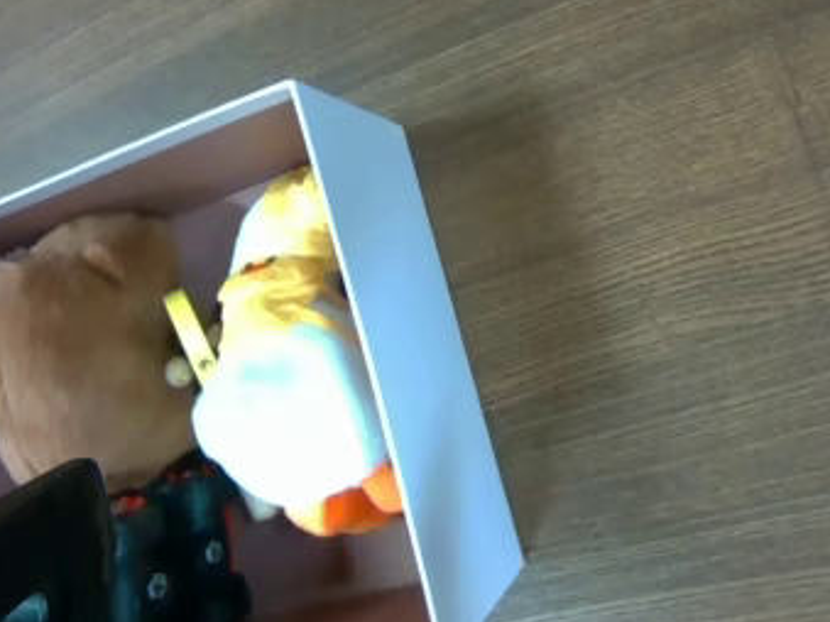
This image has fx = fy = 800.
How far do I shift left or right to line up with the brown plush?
left by 15.9 cm
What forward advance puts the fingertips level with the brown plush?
about 16.5 cm
